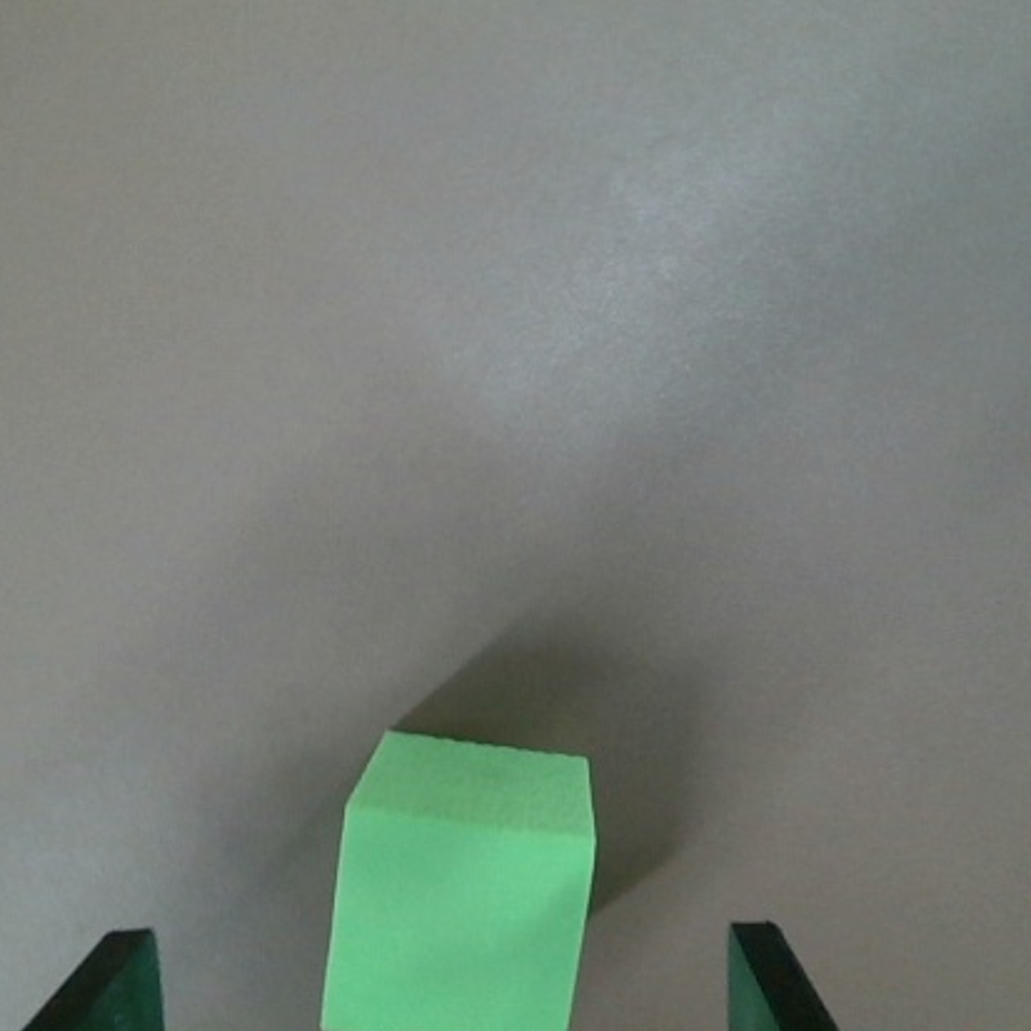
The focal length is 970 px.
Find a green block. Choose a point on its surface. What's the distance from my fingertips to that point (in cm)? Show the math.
Where the fingertips would meet: pixel (446, 939), depth ~ 16.4 cm
Green block: pixel (468, 840), depth ~ 23.5 cm
Ahead = object depth - fingertip depth = 23.5 - 16.4 = 7.1 cm
Right of the fingertips ~ 0.0 cm
Down from the fingertips ~ 0.2 cm
Total distance = sqrt(ahead**2 + right**2 + down**2) = sqrt(7.1**2 + 0.0**2 + 0.2**2) = 7.1 cm
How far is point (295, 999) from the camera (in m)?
0.305
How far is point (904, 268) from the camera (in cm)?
26.0
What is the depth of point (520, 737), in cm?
28.7
